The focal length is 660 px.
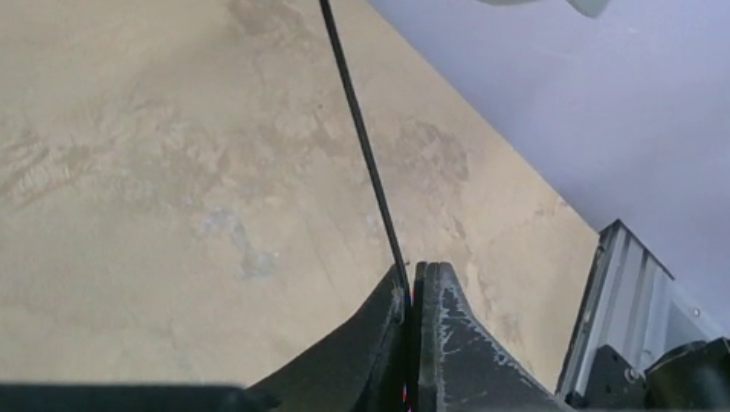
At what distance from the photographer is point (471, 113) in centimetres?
69.8

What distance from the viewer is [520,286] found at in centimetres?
58.7

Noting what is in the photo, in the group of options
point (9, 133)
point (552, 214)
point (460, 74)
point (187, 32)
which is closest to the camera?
point (9, 133)

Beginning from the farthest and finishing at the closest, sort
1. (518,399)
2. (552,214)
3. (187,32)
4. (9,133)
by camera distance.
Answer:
(552,214) > (187,32) > (9,133) > (518,399)

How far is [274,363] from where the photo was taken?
413 millimetres

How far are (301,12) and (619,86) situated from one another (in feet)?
1.101

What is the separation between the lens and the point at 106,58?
465 millimetres

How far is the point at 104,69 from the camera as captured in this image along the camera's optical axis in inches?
18.07

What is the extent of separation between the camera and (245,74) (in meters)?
0.534

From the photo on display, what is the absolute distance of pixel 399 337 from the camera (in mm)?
107

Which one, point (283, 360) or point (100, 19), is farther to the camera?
point (100, 19)

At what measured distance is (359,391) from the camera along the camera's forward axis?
8.2 centimetres

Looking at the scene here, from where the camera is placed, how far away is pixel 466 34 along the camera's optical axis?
0.714m

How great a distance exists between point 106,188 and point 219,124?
10.3 cm

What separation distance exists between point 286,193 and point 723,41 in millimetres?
446

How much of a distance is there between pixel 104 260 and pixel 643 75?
0.530m

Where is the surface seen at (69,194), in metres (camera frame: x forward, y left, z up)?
(0.399, 0.165, 0.007)

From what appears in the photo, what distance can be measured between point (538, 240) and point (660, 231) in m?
0.187

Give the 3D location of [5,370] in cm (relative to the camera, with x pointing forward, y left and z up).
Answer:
(33.5, 16.5, -7.5)

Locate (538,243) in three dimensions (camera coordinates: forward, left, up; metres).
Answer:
(0.639, -0.173, -0.037)

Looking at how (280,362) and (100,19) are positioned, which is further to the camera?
(100,19)

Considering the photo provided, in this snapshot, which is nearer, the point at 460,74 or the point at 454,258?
the point at 454,258

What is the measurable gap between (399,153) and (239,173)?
0.549ft
